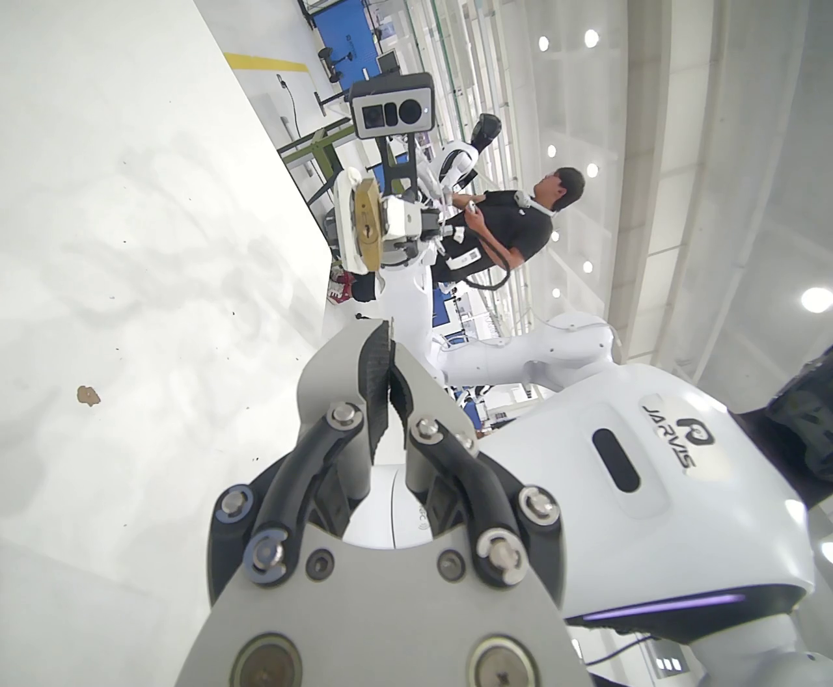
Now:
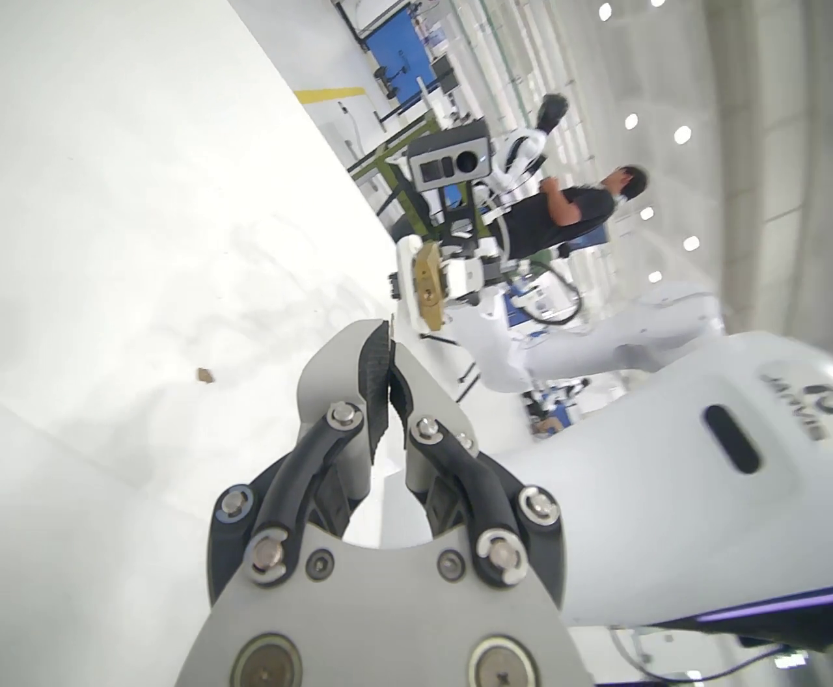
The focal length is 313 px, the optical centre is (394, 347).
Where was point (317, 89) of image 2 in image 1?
[255, 56]
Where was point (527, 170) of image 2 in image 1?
[458, 183]
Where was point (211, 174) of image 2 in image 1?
[115, 146]
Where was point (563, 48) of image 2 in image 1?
[502, 70]
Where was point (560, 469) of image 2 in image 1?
hidden
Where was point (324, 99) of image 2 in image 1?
[261, 68]
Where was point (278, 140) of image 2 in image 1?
[203, 112]
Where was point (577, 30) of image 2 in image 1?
[516, 55]
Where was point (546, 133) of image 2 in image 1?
[479, 151]
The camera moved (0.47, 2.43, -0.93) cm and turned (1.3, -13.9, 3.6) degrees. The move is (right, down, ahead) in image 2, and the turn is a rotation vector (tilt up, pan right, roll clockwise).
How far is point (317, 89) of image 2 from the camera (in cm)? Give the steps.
Same point in image 1: (255, 56)
Lens distortion: too large to triangulate
Depth by eye ≈ 258.9 cm
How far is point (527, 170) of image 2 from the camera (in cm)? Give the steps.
Same point in image 1: (458, 183)
Lens distortion: small
With the camera's turn undone = (458, 183) rotated by (-1.3, 13.9, -3.6) degrees = (530, 173)
Shift in x = 530 - 527 = 3 px, too small to triangulate
Depth by eye ≈ 225.4 cm
